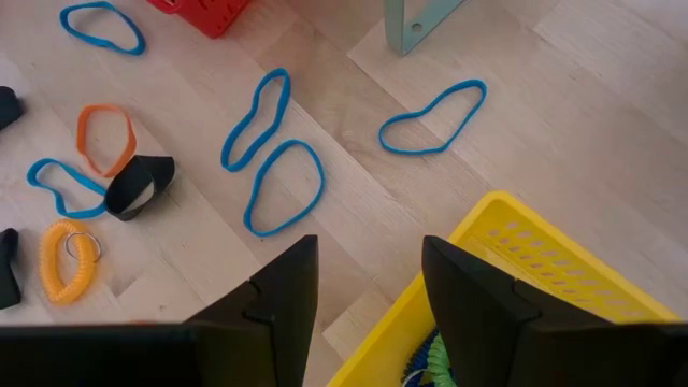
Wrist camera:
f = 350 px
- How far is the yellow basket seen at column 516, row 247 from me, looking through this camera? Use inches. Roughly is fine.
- About 7in
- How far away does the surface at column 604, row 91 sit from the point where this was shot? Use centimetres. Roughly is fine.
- About 21cm
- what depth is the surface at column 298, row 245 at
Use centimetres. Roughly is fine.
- About 10cm
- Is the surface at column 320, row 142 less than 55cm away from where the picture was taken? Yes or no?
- Yes
